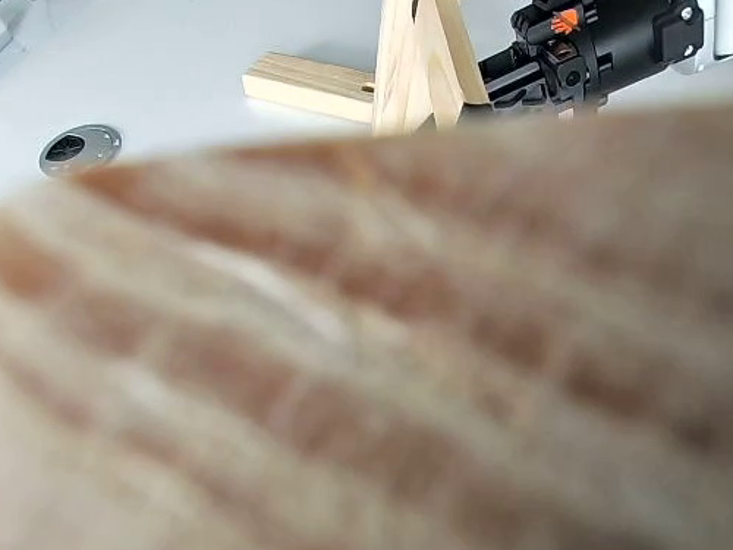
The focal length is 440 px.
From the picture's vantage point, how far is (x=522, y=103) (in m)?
0.245

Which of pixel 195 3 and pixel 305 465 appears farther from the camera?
pixel 195 3

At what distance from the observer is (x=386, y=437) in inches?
4.35

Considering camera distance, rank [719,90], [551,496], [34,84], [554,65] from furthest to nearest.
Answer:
[34,84] → [719,90] → [554,65] → [551,496]

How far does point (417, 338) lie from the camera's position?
0.410 ft

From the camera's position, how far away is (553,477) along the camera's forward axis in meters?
0.096

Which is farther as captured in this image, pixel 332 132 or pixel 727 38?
pixel 332 132

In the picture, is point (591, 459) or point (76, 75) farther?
point (76, 75)

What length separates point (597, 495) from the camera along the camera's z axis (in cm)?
9.2

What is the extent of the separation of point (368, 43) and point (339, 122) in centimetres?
10.3

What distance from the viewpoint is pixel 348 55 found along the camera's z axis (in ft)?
1.338

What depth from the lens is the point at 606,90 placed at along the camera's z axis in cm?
24.5

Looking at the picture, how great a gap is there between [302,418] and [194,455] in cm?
3.2

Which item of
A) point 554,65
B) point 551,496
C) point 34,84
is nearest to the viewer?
point 551,496

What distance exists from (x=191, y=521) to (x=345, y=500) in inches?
1.61

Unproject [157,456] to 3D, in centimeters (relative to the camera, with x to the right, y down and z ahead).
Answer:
(-5.8, 5.1, 12.8)

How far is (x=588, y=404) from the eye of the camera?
0.104 meters

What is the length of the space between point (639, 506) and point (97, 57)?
1.690 ft

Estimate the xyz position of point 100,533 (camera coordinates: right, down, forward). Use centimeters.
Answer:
(-6.9, 6.7, 11.8)

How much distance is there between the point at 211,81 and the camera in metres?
0.402

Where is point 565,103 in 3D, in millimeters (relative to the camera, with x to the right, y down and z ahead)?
(109, -94, 243)

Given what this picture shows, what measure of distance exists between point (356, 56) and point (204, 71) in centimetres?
13.0

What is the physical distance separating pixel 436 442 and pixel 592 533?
0.039 meters
